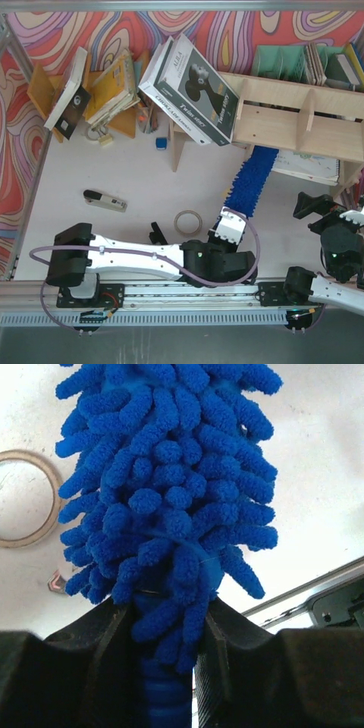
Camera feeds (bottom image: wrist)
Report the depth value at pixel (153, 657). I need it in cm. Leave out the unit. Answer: 10.4
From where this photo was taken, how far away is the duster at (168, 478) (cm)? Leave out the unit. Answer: 9.7
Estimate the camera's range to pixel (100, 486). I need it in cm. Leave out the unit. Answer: 10.3
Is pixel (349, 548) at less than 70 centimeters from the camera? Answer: Yes
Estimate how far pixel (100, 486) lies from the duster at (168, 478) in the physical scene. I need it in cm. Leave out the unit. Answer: 2.5
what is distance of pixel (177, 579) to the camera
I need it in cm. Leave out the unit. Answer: 9.8
